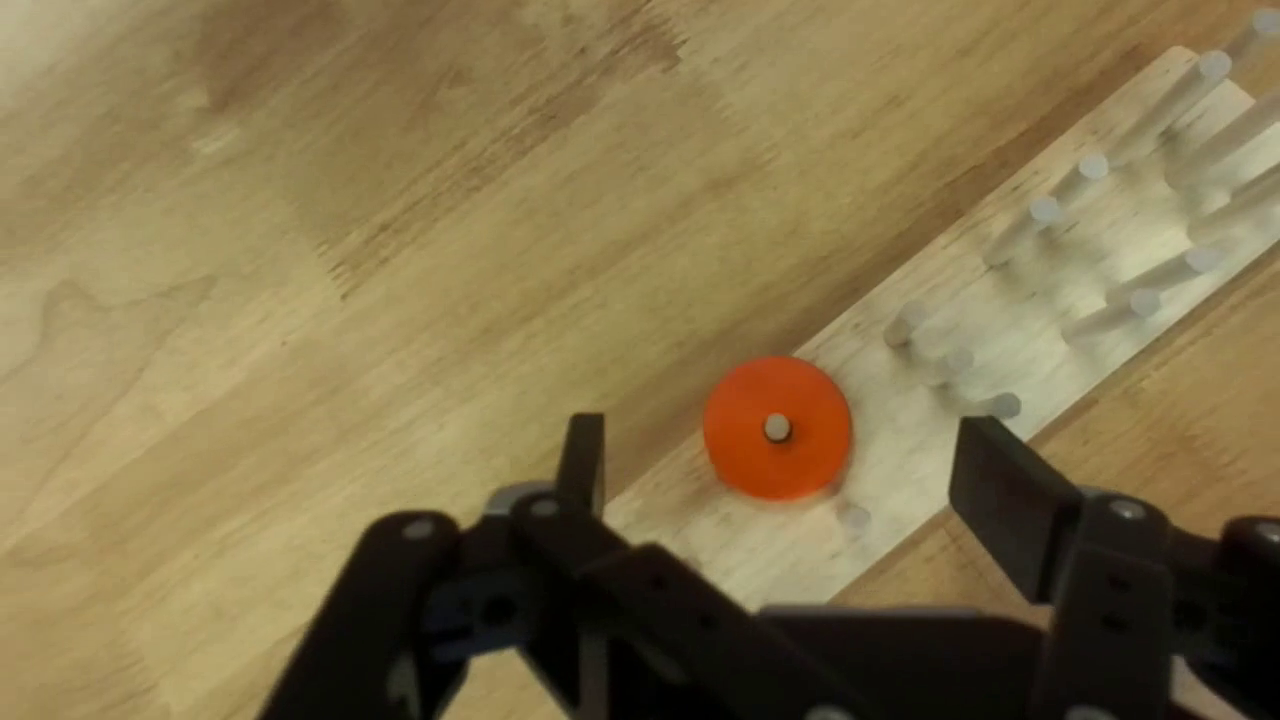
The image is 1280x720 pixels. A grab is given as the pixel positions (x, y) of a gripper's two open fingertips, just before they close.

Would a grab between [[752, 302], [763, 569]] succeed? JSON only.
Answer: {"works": true}

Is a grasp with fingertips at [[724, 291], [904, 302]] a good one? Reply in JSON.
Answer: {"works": false, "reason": "misses"}

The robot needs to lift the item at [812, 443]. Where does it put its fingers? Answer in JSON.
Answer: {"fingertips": [[670, 401], [885, 462]]}

